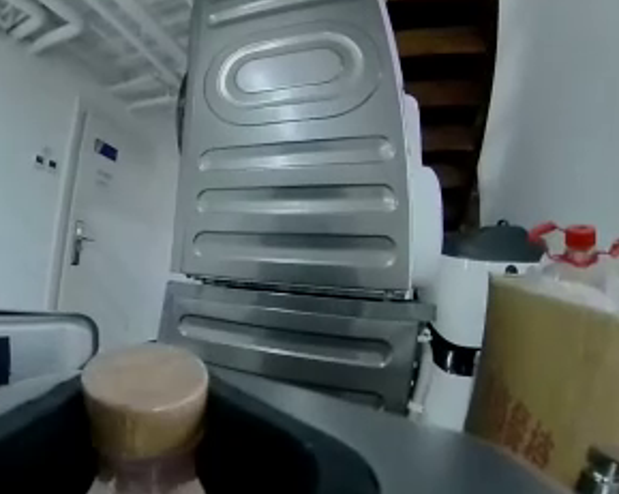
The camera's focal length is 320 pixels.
What is the depth value of the surface at (435, 120)? Tell me briefly.
Answer: It's about 196 cm away.
Depth order question: does the surface at (142, 441) come after the surface at (223, 270) going away from the camera? True or false?
Answer: False.
depth from camera for the surface at (345, 360)
Tell me briefly.
Answer: Depth: 60 cm.
Work out how far the surface at (140, 242) is from the camera's viewpoint. Tell me briefly.
Answer: I'd estimate 255 cm.
Is the surface at (80, 180) less than 100 cm from the camera? True or false?
Answer: False.
Please tell me the depth of the surface at (438, 135) as seen from the camera. Tell me briefly.
Answer: About 201 cm from the camera.
Not the pixel distance, the real one: how far is the surface at (345, 360) from the surface at (80, 180)? Tell me briefly.
Answer: Approximately 213 cm.
